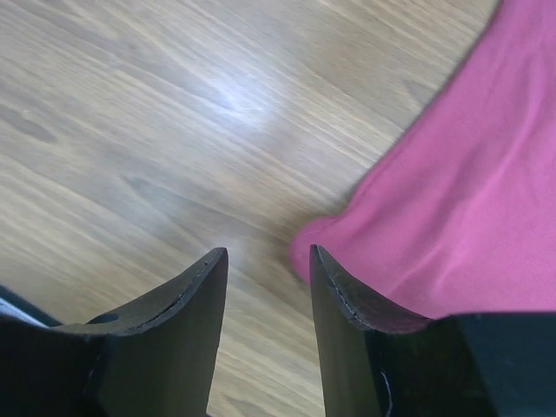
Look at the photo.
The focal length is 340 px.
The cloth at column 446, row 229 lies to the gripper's right.
